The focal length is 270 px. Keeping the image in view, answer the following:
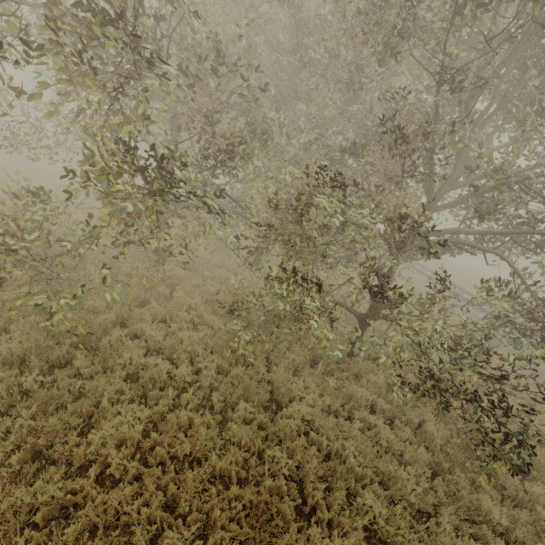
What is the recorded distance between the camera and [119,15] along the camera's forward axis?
3.21 metres

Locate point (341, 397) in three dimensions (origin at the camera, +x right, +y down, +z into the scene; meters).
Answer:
(1.81, 3.25, 7.10)

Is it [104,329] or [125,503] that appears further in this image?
[104,329]

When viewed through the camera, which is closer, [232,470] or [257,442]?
[232,470]

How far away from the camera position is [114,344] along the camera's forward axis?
6262 millimetres

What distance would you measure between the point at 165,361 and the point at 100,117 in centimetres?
509

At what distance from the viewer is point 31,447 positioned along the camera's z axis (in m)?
4.34

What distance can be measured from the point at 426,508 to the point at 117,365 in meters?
6.96

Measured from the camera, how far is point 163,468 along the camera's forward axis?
476 cm

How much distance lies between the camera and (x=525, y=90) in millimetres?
5395

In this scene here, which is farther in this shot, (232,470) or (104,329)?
(104,329)

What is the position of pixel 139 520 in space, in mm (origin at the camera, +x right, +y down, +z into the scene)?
(-1926, 3587, 3938)

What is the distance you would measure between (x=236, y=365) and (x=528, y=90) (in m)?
8.82

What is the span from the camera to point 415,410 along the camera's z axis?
7.29 meters

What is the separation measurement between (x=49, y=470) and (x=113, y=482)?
0.94m

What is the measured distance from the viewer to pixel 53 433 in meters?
4.50

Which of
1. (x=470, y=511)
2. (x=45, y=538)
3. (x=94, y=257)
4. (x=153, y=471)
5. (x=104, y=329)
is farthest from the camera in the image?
(x=94, y=257)

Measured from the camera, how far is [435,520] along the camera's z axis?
528 centimetres

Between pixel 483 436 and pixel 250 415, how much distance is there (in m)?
4.32

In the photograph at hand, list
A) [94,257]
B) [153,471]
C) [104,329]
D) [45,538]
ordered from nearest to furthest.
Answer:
[45,538]
[153,471]
[104,329]
[94,257]

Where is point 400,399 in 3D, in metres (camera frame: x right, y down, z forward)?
(2.70, 2.68, 5.74)

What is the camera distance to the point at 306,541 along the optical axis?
14.5 feet

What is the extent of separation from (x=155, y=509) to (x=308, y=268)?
4.85 meters
